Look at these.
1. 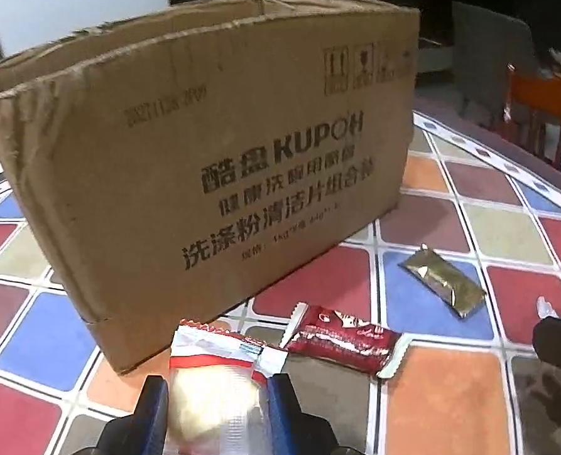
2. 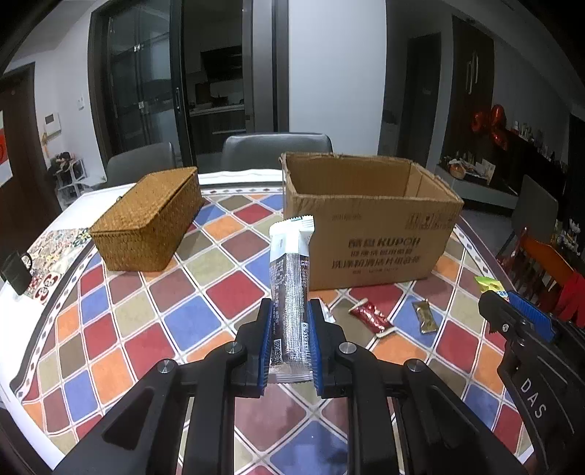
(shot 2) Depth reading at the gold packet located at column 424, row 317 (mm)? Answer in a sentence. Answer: Along the camera's viewing axis, the gold packet located at column 424, row 317 is 257 mm out.
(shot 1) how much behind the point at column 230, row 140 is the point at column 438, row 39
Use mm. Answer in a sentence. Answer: The depth of the point at column 438, row 39 exceeds that of the point at column 230, row 140 by 2662 mm.
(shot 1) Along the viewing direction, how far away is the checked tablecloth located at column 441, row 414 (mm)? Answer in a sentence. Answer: The camera's distance to the checked tablecloth located at column 441, row 414 comes out to 159 mm.
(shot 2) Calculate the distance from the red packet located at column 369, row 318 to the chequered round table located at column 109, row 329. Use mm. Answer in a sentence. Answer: As the crow flies, the red packet located at column 369, row 318 to the chequered round table located at column 109, row 329 is 376 mm.
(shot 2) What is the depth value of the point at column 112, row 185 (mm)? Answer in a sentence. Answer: Measured from the camera, the point at column 112, row 185 is 726 mm away.
